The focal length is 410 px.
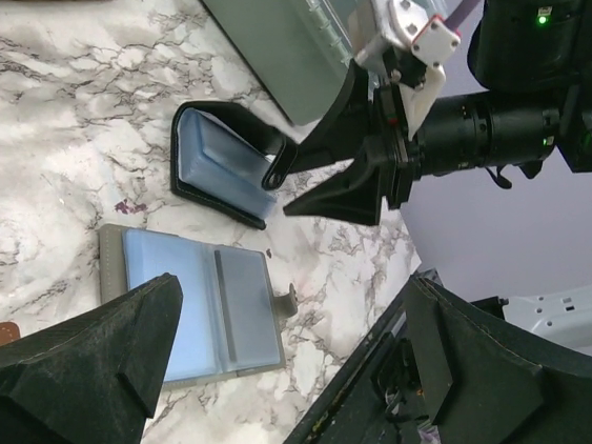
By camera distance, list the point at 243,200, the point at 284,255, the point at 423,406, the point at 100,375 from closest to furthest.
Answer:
the point at 100,375 < the point at 243,200 < the point at 284,255 < the point at 423,406

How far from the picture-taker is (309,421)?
0.355m

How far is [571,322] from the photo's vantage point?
1.372 feet

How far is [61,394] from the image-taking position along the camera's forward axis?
0.080 meters

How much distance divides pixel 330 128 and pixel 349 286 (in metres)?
0.239

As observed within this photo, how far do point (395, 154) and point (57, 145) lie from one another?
8.28 inches

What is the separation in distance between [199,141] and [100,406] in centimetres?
25.6

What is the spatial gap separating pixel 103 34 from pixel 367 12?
21.3 centimetres

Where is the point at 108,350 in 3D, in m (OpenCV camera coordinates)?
(-0.045, 0.031, 0.098)

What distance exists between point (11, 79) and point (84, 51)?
6.8 cm

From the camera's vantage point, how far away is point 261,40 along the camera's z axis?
468 mm

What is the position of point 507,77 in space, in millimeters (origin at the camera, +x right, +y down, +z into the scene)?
(137, -94, 263)

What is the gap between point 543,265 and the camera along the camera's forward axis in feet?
2.351

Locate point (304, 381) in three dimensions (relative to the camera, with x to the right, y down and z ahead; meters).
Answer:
(0.008, 0.144, 0.367)

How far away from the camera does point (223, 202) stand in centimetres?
35.3

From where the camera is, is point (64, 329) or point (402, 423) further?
point (402, 423)

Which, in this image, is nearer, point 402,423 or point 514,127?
point 514,127

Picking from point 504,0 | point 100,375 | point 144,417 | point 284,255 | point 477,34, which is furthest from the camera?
point 284,255

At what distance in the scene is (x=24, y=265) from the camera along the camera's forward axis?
8.55 inches

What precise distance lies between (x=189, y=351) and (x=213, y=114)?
19.7 cm

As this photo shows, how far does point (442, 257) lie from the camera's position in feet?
2.623

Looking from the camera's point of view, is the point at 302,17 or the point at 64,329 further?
the point at 302,17

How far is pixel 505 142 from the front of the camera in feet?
0.929
